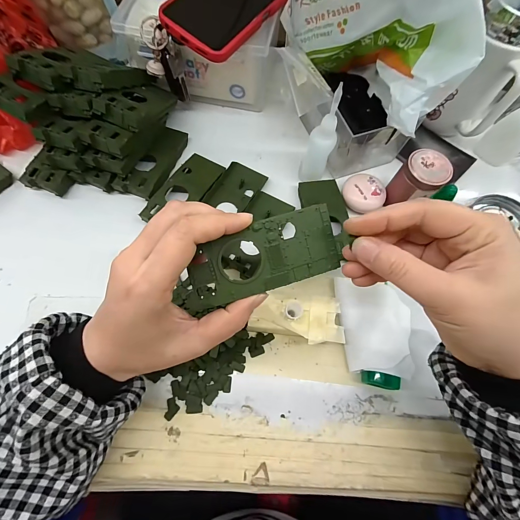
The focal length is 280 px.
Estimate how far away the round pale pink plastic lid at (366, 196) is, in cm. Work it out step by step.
Edges: (341, 193), (386, 193)
Physical size ≈ 5.2 cm
Size in pixels = 386 - 341 = 45 px
Distance = focal length × physical size / size in pixels = 280 × 5.2 / 45 = 32.4 cm
